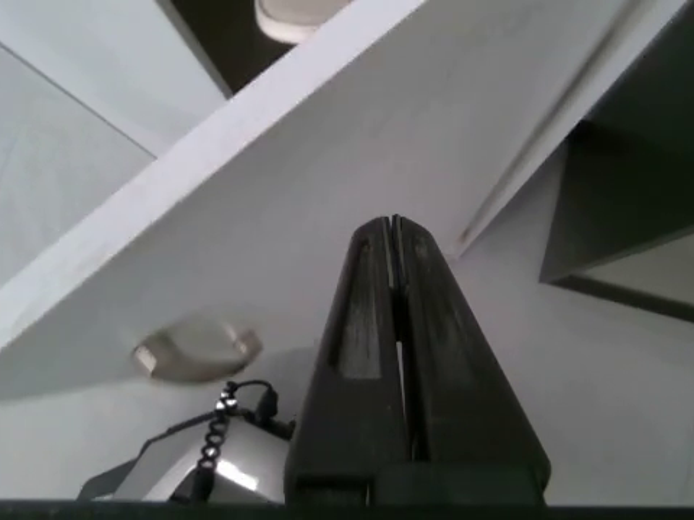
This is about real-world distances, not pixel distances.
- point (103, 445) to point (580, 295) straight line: 40.1 inches
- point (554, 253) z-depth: 33.8 inches
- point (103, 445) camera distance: 39.1 inches
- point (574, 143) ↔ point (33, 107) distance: 44.3 inches
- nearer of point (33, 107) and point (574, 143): Point (574, 143)
